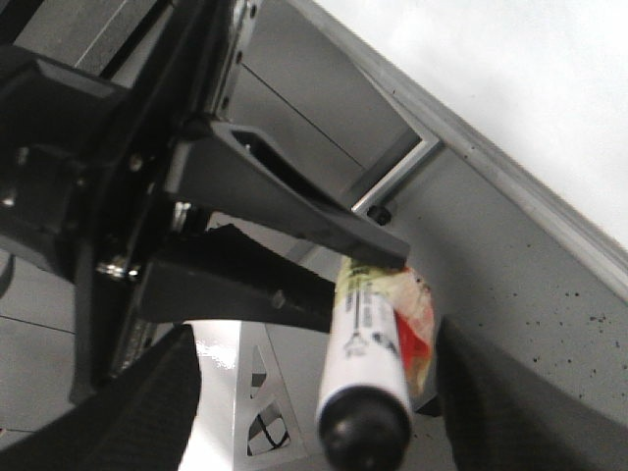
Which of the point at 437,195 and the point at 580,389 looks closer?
the point at 580,389

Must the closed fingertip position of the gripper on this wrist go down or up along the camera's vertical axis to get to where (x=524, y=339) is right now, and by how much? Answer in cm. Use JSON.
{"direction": "down", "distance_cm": 21.9}

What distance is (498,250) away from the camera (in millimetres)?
1179

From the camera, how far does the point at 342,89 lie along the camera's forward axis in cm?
116.4

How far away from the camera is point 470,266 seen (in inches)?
47.71

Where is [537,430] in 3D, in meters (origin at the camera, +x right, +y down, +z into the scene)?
(0.031, 0.029, 0.069)

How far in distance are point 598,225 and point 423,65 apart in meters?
0.147

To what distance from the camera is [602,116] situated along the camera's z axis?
19.4cm

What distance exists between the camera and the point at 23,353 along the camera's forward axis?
1.105 meters

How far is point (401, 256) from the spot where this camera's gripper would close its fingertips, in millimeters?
38

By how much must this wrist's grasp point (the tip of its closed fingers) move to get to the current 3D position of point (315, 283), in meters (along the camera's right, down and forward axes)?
(-0.002, -0.011, 0.052)

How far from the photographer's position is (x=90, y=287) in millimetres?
146

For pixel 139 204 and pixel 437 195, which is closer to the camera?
pixel 139 204

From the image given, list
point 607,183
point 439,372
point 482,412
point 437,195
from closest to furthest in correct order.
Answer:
1. point 482,412
2. point 439,372
3. point 607,183
4. point 437,195

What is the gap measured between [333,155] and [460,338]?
122.1 centimetres

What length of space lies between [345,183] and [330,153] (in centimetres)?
13.5

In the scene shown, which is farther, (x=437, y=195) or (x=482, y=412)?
(x=437, y=195)

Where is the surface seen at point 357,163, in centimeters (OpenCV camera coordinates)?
(11.2, -17.5, 135.4)

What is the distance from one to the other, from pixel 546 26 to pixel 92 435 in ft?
0.731

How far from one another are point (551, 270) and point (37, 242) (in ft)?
3.677

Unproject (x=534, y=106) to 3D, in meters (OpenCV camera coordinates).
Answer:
(0.101, -0.056, 0.227)

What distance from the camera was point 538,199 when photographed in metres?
0.238

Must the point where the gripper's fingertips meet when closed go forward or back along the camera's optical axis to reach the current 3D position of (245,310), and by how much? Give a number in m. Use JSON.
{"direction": "forward", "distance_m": 0.041}

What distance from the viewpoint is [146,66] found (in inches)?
5.31

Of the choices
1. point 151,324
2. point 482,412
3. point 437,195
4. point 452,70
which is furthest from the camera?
point 437,195

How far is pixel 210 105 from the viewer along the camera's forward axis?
0.150m

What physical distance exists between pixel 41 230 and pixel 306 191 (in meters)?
0.079
